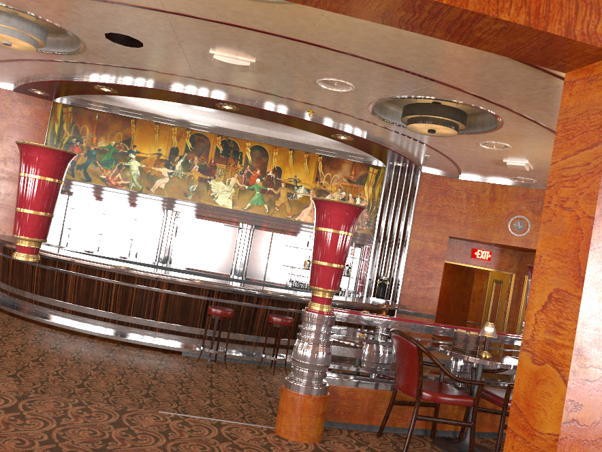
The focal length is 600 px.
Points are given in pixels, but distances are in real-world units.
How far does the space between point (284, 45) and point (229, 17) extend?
695 mm

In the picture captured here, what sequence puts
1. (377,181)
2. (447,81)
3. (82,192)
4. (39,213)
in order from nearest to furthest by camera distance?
(39,213) → (447,81) → (82,192) → (377,181)

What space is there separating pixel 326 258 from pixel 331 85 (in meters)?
3.59

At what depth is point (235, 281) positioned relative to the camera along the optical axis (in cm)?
1099

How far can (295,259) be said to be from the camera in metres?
11.6

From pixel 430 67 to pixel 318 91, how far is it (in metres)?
1.83

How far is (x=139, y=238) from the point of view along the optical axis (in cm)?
1120

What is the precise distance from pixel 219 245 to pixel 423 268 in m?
3.89

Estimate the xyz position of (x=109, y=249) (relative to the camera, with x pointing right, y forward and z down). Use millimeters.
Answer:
(-3558, 11132, 430)

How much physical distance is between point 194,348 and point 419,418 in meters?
4.67

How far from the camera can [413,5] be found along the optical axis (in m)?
1.90

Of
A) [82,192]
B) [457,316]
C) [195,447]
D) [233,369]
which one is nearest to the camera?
[195,447]

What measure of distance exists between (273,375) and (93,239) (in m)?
5.03

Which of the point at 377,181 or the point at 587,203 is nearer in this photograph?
the point at 587,203

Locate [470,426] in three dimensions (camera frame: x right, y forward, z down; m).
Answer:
(1.17, 4.20, 1.39)

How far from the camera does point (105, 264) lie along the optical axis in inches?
318

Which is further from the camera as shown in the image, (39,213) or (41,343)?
(41,343)

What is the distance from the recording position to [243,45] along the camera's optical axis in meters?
6.14

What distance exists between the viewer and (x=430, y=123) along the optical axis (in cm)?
730

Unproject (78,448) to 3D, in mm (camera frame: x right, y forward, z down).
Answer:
(-1184, 3177, 1186)

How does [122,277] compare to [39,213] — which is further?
[122,277]

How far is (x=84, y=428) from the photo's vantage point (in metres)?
3.50

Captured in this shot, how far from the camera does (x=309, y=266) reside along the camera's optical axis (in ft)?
37.6
